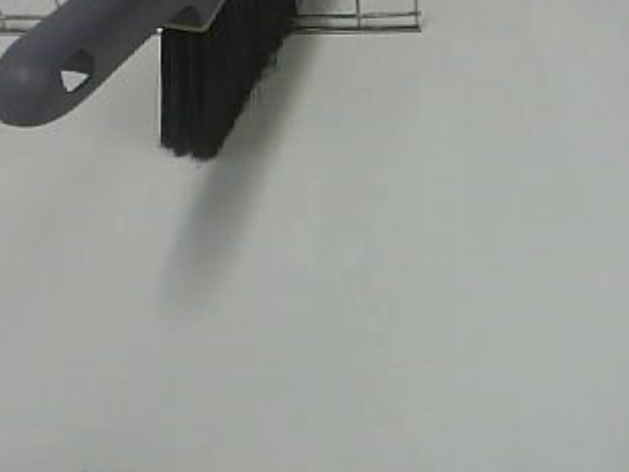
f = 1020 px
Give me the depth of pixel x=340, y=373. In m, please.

0.442

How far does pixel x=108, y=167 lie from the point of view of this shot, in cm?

55.6

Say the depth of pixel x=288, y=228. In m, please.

0.511

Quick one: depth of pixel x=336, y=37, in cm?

63.1

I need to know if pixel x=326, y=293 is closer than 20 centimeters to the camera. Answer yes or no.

No

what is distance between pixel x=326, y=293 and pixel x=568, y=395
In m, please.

0.123

